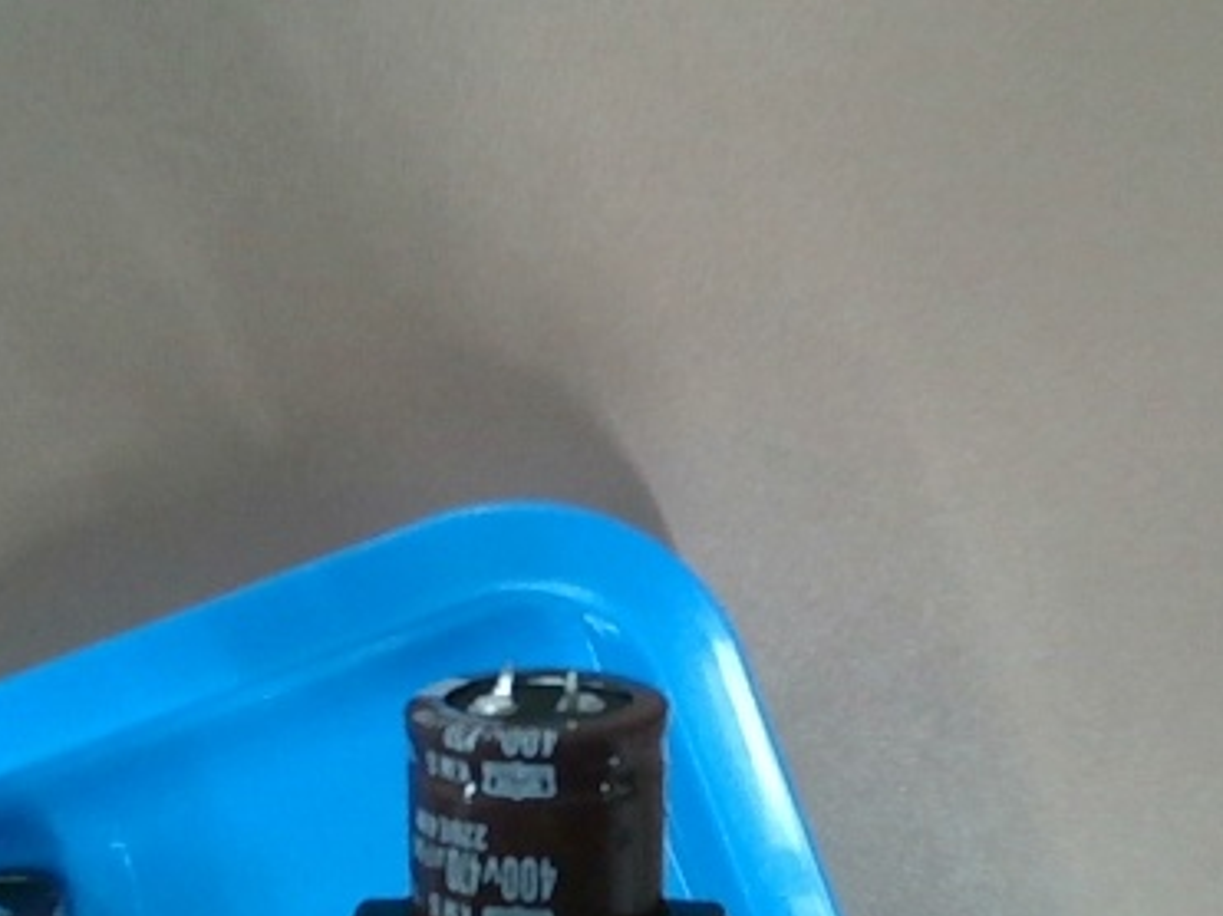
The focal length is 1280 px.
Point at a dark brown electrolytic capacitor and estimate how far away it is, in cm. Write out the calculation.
Pixel: (535, 769)
Edges: (413, 899), (660, 899)
Size in the image = 660 − 413 = 247 px
Actual size ≈ 2.7 cm
Depth = focal length × actual size ÷ size in the image = 1280 × 2.7 ÷ 247 = 14.0 cm
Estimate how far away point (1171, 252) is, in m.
0.22
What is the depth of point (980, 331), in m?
0.22
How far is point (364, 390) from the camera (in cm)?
21.5
